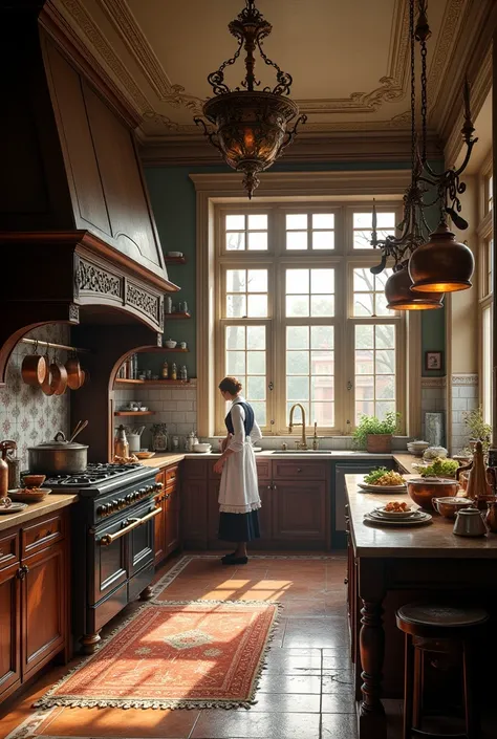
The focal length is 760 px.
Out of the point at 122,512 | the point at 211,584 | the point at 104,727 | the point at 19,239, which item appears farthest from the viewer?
the point at 211,584

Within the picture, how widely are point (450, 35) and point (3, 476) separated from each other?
4.59 meters

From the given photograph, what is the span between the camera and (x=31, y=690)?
13.5 feet

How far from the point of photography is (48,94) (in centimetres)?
470

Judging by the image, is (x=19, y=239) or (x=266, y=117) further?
(x=19, y=239)

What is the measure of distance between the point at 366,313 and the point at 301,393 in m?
1.13

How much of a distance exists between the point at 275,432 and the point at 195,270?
196 centimetres

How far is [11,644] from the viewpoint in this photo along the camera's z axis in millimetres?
3811

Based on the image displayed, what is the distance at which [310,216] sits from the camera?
8.52 metres

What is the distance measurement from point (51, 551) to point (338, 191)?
527 centimetres

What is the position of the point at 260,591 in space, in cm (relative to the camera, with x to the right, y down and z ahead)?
(10, 179, 614)

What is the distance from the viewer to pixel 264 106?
3754mm

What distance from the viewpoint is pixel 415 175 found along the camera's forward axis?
3.83 meters

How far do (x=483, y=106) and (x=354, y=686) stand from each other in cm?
429

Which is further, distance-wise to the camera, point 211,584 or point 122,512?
point 211,584

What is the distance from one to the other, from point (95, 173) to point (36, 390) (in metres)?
1.65

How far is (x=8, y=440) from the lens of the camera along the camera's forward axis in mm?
4812

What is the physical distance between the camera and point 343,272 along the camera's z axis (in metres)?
8.43

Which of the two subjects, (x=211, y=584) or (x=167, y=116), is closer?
(x=211, y=584)

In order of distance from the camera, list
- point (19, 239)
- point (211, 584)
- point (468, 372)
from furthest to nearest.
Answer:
1. point (468, 372)
2. point (211, 584)
3. point (19, 239)

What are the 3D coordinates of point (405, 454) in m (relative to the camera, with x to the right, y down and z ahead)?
(1.57, 0.85, 7.64)

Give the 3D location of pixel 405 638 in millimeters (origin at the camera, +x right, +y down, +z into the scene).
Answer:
(714, 1227, 3473)

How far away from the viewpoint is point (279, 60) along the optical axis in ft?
20.9
